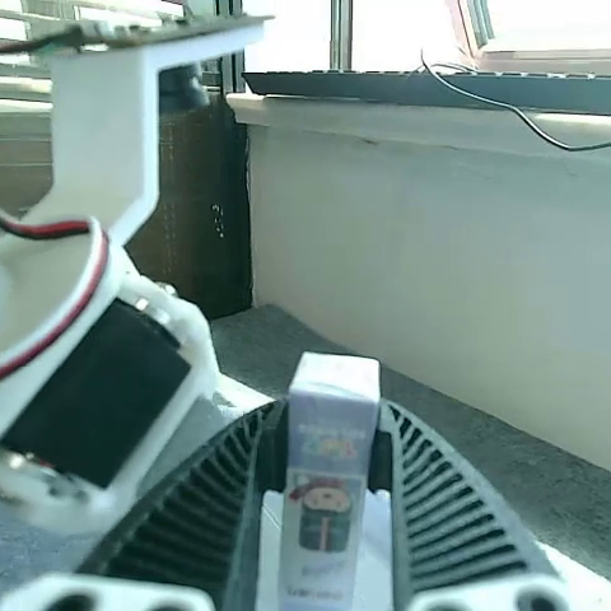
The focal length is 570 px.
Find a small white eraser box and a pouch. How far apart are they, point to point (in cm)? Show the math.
Small white eraser box: at (326, 490), depth ≈ 11.9 cm
Pouch: at (320, 560), depth ≈ 12.7 cm
Gap in the image plane ≈ 1.8 cm
Depth gap = 12.7 - 11.9 = 0.8 cm
Distance = √(gap in the image plane² + depth gap²) = √(1.8² + 0.8²) = 2.0 cm
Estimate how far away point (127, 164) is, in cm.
12.3
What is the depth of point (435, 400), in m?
0.554
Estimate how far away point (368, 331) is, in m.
0.639
